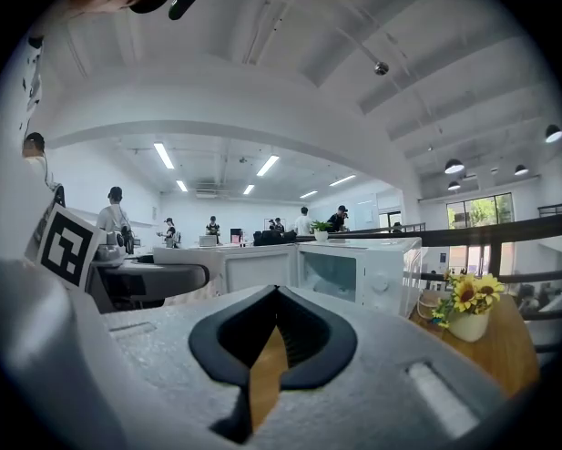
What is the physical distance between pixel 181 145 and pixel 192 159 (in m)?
0.683

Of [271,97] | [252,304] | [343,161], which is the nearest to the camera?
[252,304]

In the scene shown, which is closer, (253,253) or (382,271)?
(382,271)

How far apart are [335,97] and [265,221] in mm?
4577

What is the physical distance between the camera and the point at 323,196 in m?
5.498

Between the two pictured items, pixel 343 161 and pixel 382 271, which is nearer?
pixel 382 271

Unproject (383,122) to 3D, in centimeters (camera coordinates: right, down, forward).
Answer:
(258.1, -253.3, 244.5)

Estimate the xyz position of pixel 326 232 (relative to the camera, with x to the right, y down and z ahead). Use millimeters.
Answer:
(210, 36, 617)

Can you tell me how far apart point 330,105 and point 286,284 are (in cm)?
286.6

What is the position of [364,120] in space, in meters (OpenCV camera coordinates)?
(1.916, -2.356, 2.368)

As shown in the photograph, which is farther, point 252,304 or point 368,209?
point 368,209

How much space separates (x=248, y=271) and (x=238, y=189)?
5.155 meters

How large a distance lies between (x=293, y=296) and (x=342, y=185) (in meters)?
5.778

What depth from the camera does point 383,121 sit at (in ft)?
7.950

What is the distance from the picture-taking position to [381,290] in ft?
0.828

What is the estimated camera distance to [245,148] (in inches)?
133.03

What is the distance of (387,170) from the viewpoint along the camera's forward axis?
2636 mm

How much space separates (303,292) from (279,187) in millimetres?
5455

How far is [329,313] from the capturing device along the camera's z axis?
66 mm

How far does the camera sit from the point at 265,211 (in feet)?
18.282

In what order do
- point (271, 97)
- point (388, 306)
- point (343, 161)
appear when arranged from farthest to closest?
point (343, 161) > point (271, 97) > point (388, 306)

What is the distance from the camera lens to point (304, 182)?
520.1cm

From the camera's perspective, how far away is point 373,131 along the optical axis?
2.500 meters
